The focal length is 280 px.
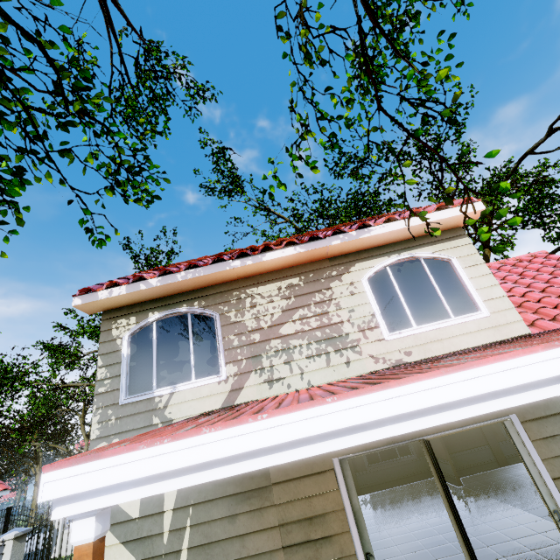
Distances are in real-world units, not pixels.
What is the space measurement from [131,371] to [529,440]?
6.82 metres

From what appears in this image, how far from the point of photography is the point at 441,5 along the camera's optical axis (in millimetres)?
5168

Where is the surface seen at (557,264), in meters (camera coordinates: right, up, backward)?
(8.60, 0.47, -8.66)

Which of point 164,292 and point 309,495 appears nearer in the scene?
point 309,495

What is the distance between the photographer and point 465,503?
7430 millimetres

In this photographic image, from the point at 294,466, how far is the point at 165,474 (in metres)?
3.19

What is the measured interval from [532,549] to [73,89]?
32.4ft

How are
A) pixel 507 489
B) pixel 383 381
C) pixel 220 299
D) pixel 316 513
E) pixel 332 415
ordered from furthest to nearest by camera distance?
pixel 507 489
pixel 220 299
pixel 316 513
pixel 383 381
pixel 332 415

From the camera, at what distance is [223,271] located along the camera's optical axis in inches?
224

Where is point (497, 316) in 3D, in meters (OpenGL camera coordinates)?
(4.03, -0.67, -5.18)

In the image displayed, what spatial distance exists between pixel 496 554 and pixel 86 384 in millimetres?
21926

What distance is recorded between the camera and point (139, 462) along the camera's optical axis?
1.84m

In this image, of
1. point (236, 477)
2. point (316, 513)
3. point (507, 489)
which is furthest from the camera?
point (507, 489)

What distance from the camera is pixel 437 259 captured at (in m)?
5.88

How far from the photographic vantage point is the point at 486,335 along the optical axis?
5043 millimetres

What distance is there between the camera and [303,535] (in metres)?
4.03

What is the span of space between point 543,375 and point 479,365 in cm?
39

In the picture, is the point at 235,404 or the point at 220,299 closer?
the point at 235,404

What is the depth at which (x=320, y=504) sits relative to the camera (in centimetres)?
417

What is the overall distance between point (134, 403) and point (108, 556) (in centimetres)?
207

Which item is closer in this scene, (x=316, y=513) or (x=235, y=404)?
(x=316, y=513)

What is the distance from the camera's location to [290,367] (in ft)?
16.8

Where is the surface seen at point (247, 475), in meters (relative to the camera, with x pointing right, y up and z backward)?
(-0.52, -3.09, -4.43)
